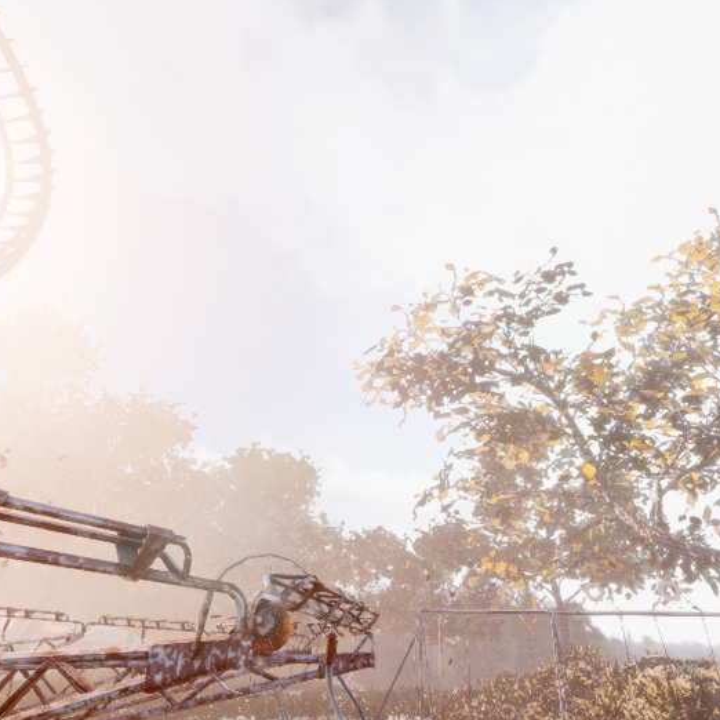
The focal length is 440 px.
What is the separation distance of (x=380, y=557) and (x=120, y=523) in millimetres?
70128

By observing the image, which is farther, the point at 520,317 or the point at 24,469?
the point at 24,469

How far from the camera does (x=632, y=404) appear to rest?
29.5m

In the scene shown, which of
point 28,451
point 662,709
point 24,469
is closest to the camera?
point 662,709

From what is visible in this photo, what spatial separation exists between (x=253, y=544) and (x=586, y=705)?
3794cm

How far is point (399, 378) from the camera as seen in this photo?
3169 cm

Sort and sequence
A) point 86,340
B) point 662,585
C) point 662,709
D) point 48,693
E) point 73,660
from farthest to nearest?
1. point 86,340
2. point 48,693
3. point 662,709
4. point 662,585
5. point 73,660

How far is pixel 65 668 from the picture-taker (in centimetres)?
194

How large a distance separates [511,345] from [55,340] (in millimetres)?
63024

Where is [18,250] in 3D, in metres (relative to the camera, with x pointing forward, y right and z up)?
(16.29, -13.05, 4.15)

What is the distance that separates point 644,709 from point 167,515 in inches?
2202

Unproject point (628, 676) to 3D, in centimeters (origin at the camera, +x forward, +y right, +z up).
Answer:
(2542, 1515, -1802)

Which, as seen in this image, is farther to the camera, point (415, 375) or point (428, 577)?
point (415, 375)

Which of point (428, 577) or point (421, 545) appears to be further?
point (421, 545)

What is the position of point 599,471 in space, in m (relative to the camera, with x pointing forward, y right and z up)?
(30.44, 16.04, -7.57)

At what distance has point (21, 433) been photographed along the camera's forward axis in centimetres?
5349

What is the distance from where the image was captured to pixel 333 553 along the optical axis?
64.6 metres

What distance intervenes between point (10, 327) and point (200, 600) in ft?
170

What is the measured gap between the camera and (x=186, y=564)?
60.1 inches

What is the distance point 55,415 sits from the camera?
55.2 metres

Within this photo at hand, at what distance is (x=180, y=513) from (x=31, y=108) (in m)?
55.7

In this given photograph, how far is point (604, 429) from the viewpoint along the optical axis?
2468 cm

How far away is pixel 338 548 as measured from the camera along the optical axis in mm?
60174
